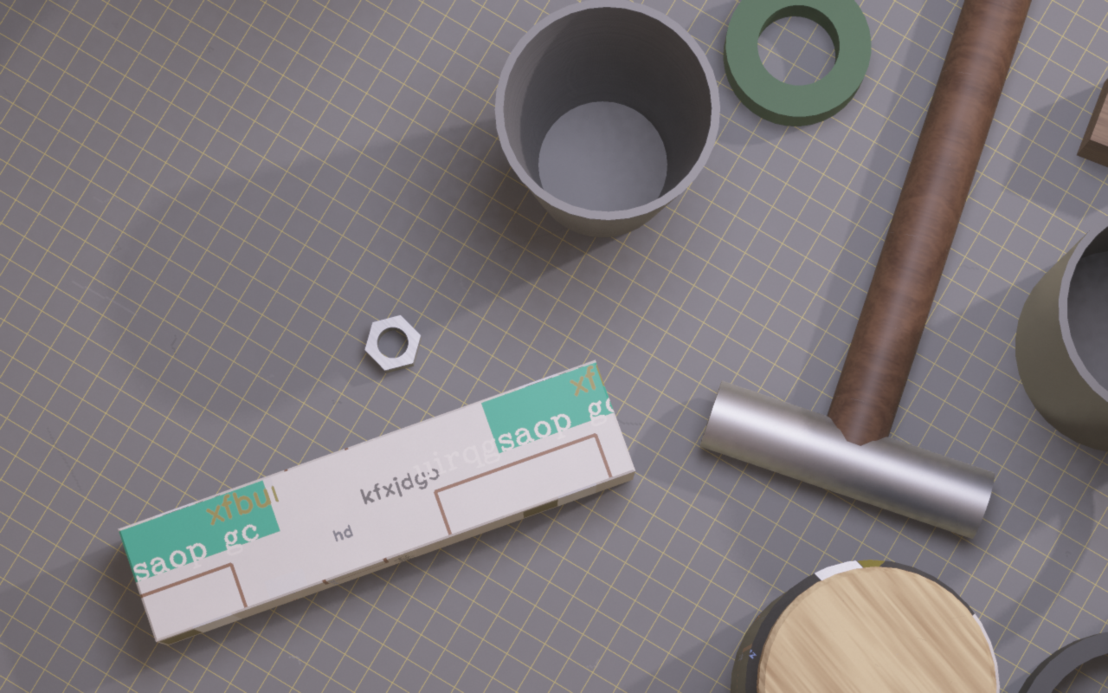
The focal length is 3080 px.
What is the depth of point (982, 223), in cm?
120.9
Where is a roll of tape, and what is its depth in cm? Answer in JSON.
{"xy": [781, 94], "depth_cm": 119.6}
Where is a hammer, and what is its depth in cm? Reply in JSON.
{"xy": [895, 314], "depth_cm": 117.9}
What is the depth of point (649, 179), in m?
1.207
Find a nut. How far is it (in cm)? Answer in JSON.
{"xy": [386, 327], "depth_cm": 119.3}
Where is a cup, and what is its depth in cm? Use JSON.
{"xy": [607, 113], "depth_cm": 121.1}
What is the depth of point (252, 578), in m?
1.153
